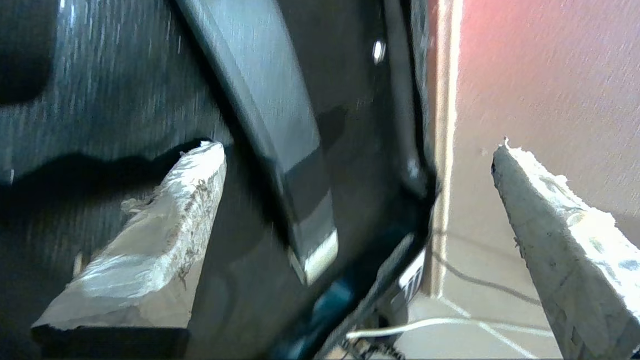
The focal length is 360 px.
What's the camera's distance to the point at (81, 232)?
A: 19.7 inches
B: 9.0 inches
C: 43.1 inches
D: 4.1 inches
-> D
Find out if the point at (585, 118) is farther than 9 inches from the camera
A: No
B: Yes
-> B
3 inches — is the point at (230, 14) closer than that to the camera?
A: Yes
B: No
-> B
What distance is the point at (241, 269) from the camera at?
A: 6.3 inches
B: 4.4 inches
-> A
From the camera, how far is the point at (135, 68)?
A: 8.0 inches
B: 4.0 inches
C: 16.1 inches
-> B
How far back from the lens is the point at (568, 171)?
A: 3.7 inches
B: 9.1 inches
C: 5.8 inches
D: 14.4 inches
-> D
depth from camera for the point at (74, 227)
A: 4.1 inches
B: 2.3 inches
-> A
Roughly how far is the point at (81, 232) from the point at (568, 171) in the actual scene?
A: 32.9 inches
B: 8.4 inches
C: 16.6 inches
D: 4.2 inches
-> C
